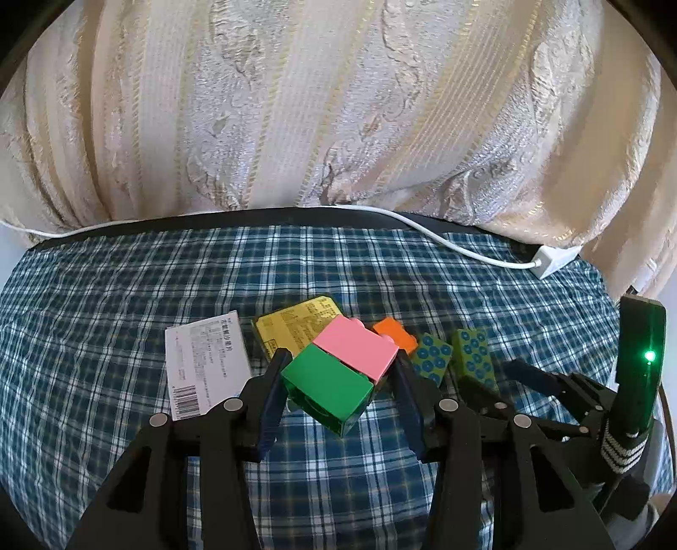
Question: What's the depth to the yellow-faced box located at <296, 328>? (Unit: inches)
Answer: About 6.9 inches

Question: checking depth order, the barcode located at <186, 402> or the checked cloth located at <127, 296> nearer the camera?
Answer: The barcode

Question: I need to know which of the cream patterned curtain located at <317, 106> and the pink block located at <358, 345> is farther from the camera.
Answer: The cream patterned curtain

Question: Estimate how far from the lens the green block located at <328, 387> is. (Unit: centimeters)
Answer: About 9.2 centimeters

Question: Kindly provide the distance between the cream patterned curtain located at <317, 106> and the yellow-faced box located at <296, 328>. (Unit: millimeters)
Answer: About 226 millimeters

